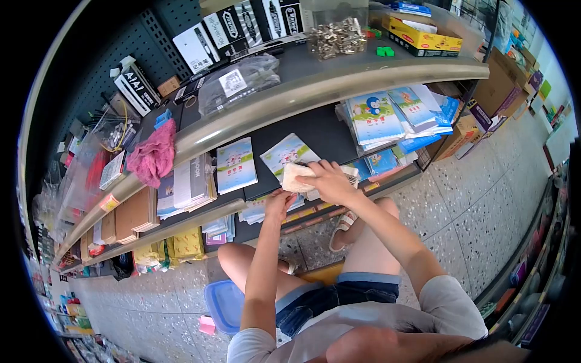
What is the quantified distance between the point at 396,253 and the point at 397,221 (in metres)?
0.071

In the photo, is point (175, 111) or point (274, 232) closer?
point (175, 111)

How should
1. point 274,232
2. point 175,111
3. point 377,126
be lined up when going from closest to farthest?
point 175,111 < point 274,232 < point 377,126

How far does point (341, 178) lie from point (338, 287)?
1.121ft

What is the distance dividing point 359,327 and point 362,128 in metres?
0.540

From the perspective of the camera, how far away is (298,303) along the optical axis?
0.479 m

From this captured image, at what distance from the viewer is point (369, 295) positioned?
45.4 centimetres

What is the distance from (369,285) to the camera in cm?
47.9

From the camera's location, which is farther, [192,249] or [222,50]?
[192,249]

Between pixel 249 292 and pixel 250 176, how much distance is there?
14.11 inches

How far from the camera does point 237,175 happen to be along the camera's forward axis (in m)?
0.599

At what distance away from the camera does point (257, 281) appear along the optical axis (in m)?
0.374

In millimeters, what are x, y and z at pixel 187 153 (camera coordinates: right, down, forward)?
(-200, -56, 288)

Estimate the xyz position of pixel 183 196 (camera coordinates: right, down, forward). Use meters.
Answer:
(-0.379, 0.041, 0.526)

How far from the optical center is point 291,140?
61.5cm

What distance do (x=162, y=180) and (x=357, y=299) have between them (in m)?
0.829

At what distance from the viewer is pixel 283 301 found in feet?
1.574

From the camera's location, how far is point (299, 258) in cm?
102.9

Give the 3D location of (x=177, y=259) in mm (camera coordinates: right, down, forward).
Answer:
(-737, 451, 878)

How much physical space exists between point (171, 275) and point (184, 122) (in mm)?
1295

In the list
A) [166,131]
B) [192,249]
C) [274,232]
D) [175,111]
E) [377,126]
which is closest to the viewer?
[166,131]

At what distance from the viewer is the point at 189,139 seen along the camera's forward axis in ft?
0.909
